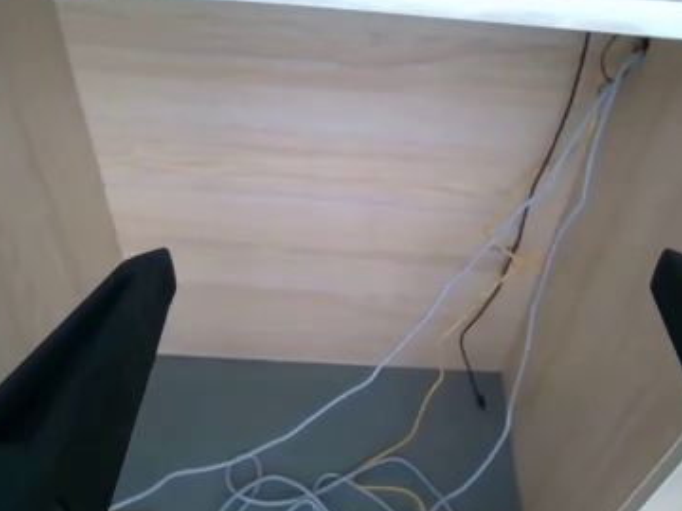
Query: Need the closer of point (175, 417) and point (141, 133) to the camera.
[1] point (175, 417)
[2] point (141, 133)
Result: [2]
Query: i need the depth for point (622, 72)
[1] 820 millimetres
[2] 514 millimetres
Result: [1]
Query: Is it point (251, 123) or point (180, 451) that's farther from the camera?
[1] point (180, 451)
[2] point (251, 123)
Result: [1]
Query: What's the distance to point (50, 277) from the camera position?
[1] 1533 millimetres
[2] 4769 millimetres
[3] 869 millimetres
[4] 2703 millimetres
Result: [3]
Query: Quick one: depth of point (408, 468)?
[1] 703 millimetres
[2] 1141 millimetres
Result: [2]
